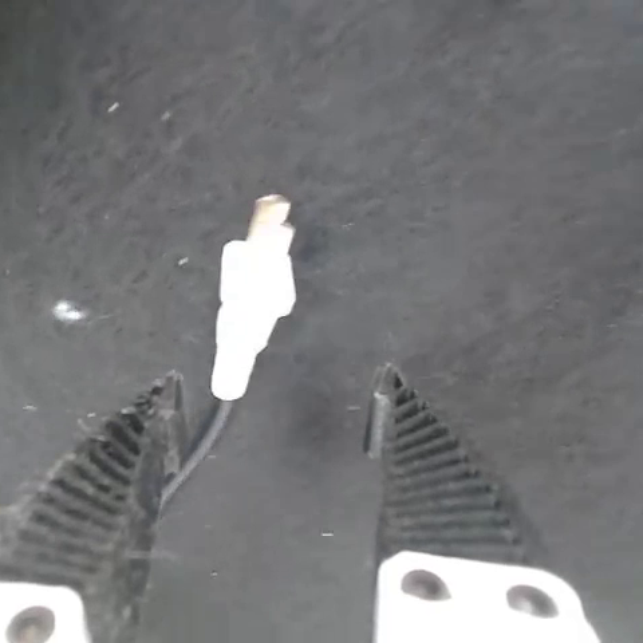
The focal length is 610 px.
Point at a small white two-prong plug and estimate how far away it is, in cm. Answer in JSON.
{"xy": [252, 302], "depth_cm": 14.0}
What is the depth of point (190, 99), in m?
0.131
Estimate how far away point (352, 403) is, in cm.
16.6
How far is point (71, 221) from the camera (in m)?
0.141
